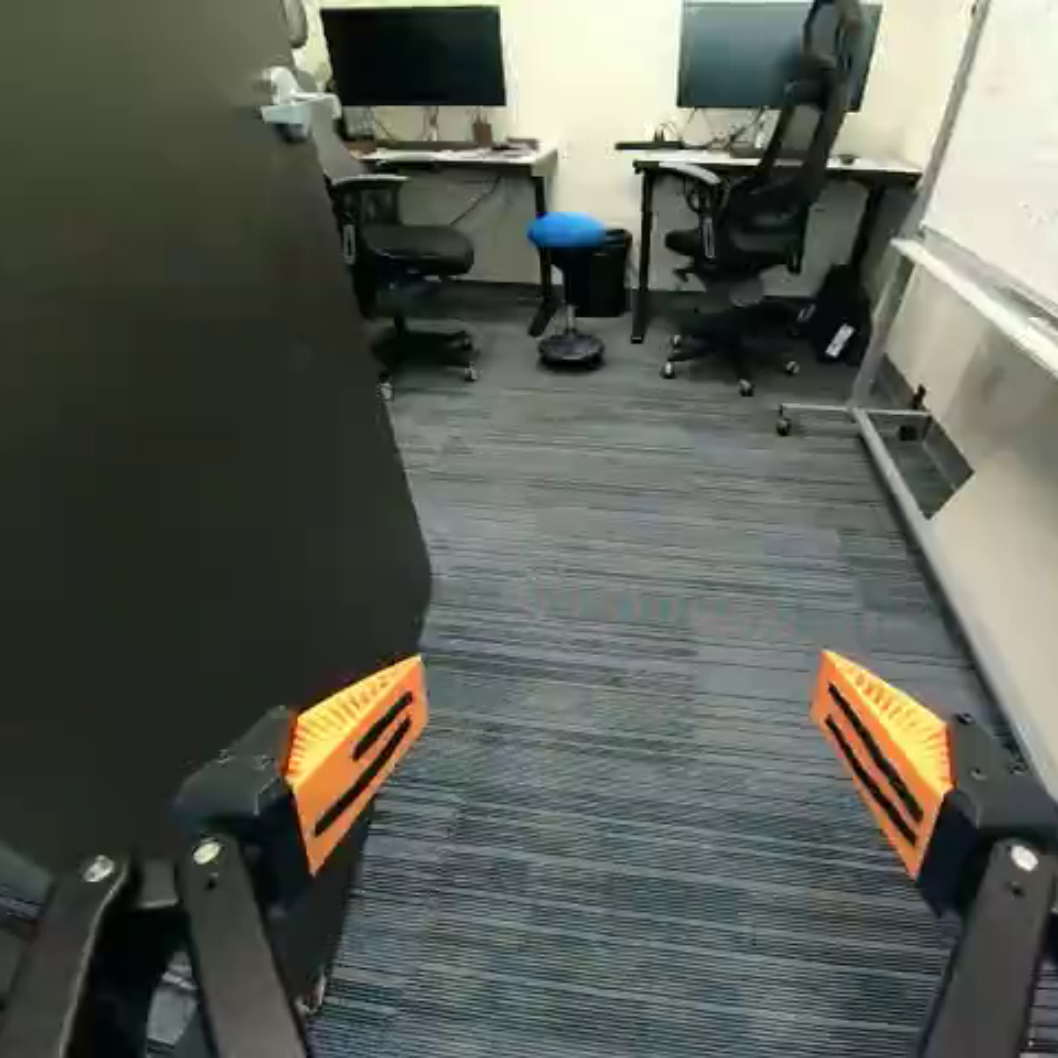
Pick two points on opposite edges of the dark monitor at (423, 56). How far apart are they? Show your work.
Physical size ≈ 79.8 cm
Endpoints: (331, 56), (501, 56)
Apparent size = 501 - 331 = 170 px
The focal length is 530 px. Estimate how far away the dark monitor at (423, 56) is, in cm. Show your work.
Distance = focal length * physical size / apparent size = 530 * 79.8 / 170 = 248.8 cm
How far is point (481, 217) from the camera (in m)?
2.98
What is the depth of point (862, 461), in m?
1.92
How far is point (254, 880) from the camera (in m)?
0.10
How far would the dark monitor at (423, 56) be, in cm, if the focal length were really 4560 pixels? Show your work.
Distance = focal length * physical size / apparent size = 4560 * 79.8 / 170 = 2140.5 cm
